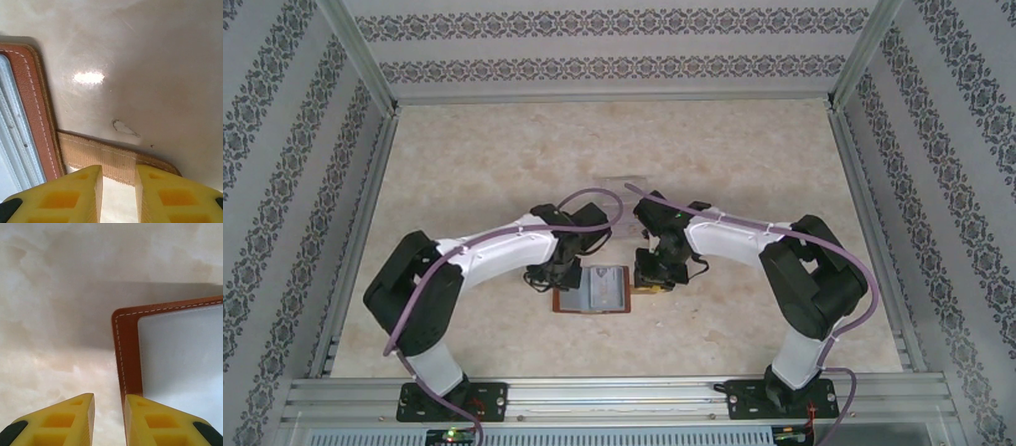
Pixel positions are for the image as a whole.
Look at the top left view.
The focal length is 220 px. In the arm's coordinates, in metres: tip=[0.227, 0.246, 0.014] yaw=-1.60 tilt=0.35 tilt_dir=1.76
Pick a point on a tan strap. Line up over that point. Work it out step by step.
Tan strap: pixel (91, 151)
Going straight down, the gripper lands at: (122, 166)
Error right in the image ≈ -0.015 m
Error up in the image ≈ 0.005 m
Image right, in the arm's axes = (cos(yaw), sin(yaw)) = (cos(-1.60), sin(-1.60)) = (-0.029, -1.000)
Image up, in the arm's axes = (-sin(yaw), cos(yaw)) = (1.000, -0.029)
Move = error right × image right + error up × image up = -0.015 × (-0.029, -1.000) + 0.005 × (1.000, -0.029) = (0.005, 0.015) m
Goal = tip + move = (0.227, 0.246) + (0.005, 0.015) = (0.232, 0.261) m
Distance to move = √(0.005² + 0.015²) = 0.016 m
Lined up before moving (within 0.02 m)? 0.016 < 0.02, so yes
